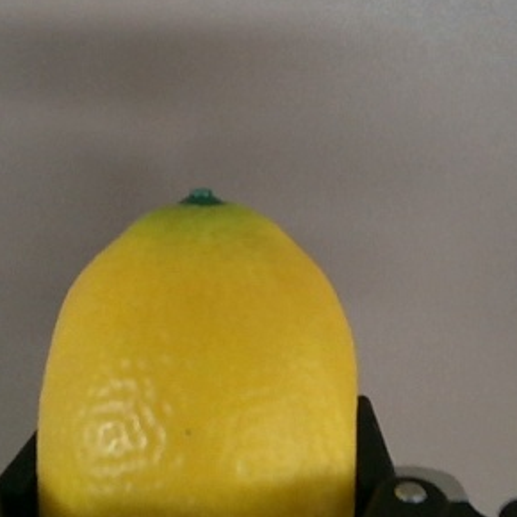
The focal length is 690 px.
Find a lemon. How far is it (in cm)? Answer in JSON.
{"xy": [202, 387], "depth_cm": 10.9}
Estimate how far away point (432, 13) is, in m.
0.273
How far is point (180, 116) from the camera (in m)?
0.288
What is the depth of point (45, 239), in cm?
30.6
